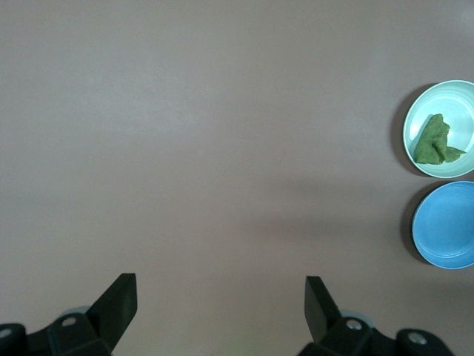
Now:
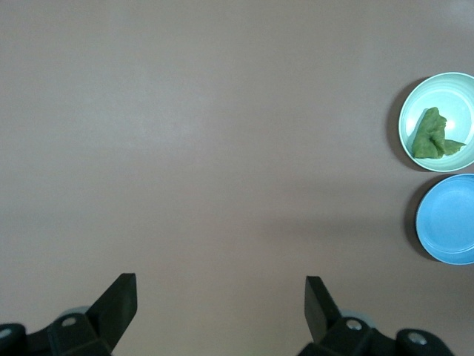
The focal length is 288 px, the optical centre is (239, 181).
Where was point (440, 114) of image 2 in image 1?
[444, 121]
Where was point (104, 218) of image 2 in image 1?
[101, 206]
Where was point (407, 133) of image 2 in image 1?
[411, 138]
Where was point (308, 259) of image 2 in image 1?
[305, 257]
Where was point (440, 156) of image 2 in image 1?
[440, 163]
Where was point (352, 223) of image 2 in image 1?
[351, 224]
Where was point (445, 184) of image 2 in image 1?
[443, 190]
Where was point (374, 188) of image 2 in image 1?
[375, 190]
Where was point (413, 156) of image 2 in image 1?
[415, 161]
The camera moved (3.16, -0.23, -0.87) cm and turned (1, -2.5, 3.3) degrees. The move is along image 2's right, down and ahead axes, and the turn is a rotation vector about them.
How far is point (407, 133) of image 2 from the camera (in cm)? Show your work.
Same point in image 1: (411, 138)
Lens distortion: small
With the camera's turn undone = (411, 138) rotated by (-1, 2.5, -3.3) degrees = (425, 132)
Parallax in x = 425 − 407 = 18 px
Pixels from centre = 425 − 239 = 186 px
Depth = (focal length × move right − pixels from centre × move ahead) / parallax = (288 × 3.16 − 186 × (-0.87)) / 18 = (910.08 − (-161.82)) / 18 = 1071.9 / 18 = 59.6 cm
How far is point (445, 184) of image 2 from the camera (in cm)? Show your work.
Same point in image 1: (443, 190)
Lens distortion: small
With the camera's turn undone = (443, 190) rotated by (-1, 2.5, -3.3) degrees = (463, 183)
Parallax in x = 463 − 445 = 18 px
Pixels from centre = 463 − 239 = 224 px
Depth = (focal length × move right − pixels from centre × move ahead) / parallax = (288 × 3.16 − 224 × (-0.87)) / 18 = (910.08 − (-194.88)) / 18 = 1104.96 / 18 = 61.4 cm
